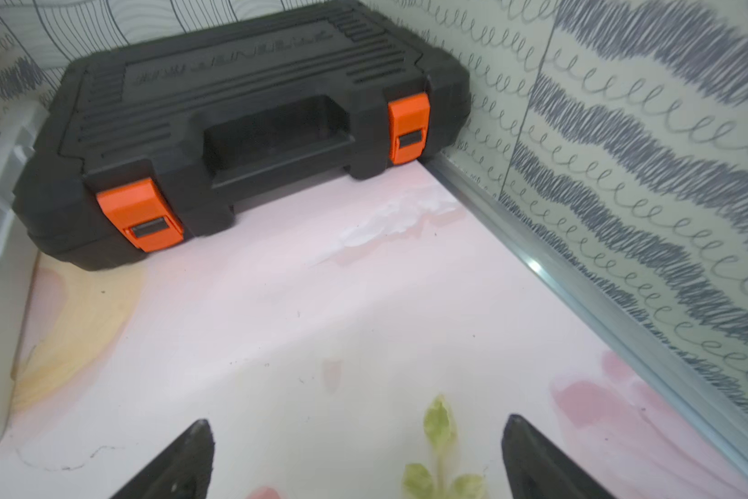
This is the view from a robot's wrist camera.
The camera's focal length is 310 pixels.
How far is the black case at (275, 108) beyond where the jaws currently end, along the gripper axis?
It's 222 mm.
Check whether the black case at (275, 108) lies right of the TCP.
Nope
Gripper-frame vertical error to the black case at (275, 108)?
Shift 81 mm up.
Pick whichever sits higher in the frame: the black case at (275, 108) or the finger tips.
In the frame, the black case at (275, 108) appears higher than the finger tips.
